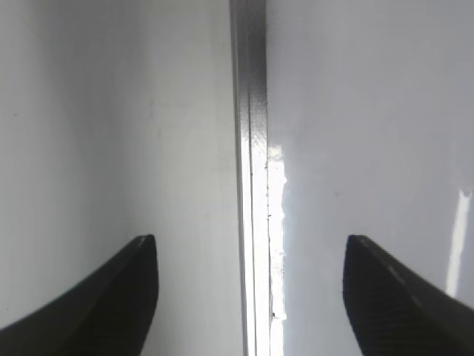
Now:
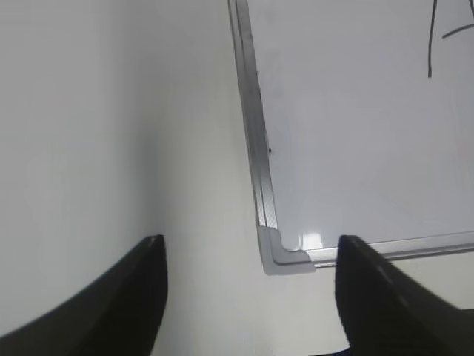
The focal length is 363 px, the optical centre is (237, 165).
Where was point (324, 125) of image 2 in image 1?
hidden
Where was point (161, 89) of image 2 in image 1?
[117, 209]
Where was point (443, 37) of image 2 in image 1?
out of view
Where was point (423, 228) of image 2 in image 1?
out of view
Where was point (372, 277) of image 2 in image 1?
on the gripper
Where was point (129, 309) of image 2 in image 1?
on the gripper
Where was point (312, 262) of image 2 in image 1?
out of view
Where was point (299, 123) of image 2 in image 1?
[316, 273]
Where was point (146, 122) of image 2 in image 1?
[94, 252]
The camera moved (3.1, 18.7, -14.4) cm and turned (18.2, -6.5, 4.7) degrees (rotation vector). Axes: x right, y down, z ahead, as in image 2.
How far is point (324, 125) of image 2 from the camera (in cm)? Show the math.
Match in image 1: hidden, so can't triangulate
Depth by eye ≈ 35.6 cm
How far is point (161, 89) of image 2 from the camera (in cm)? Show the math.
Match in image 1: (117, 209)
Lens distortion: small
Without the rotation = (117, 209) rotated by (-18.2, 6.5, -4.7) degrees = (161, 341)
Parallax in y = 341 - 89 = 252 px
Pixels from centre = 341 - 165 = 176 px
Depth = (focal length × move down - pixels from centre × move ahead) / parallax = (363 × 18.7 - 176 × (-14.4)) / 252 = (6788.1 - (-2534.4)) / 252 = 9322.5 / 252 = 37.0 cm
